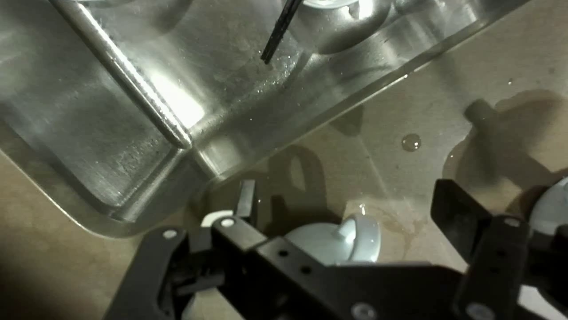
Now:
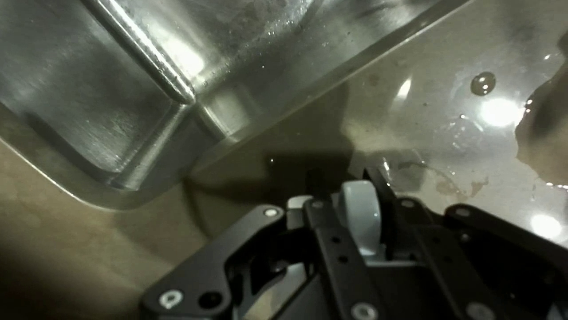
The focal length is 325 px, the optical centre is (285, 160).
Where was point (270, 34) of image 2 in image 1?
[258, 91]
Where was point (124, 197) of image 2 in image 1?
[122, 227]
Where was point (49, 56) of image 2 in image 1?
[70, 107]
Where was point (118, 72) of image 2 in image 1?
[126, 121]
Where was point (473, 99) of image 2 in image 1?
[404, 154]
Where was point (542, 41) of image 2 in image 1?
[453, 111]
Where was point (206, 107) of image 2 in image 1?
[201, 152]
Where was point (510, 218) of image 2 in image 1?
[450, 254]
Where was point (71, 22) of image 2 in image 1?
[91, 79]
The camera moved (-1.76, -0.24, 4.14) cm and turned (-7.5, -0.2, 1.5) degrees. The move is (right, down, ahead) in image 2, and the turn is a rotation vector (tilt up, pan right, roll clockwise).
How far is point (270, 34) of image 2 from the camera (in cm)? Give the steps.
Same point in image 1: (258, 91)
Lens distortion: small
With the camera's turn undone = (258, 91) rotated by (7.5, 0.2, -1.5) degrees = (256, 46)
Disparity in x = 256 − 270 = -14 px
Pixels from centre = 256 − 285 = -29 px
Depth = (focal length × move right − pixels from centre × move ahead) ÷ disparity = (325 × (-1.76) − (-29) × 4.14) ÷ (-14) = (-572 − (-120.06)) ÷ (-14) = -451.94 ÷ (-14) = 32.3 cm
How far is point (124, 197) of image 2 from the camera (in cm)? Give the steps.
Same point in image 1: (122, 227)
Lens distortion: small
With the camera's turn undone = (122, 227) rotated by (7.5, 0.2, -1.5) degrees = (128, 188)
Disparity in y = 188 − 197 = -9 px, too small to triangulate
Depth by eye ≈ 21.4 cm
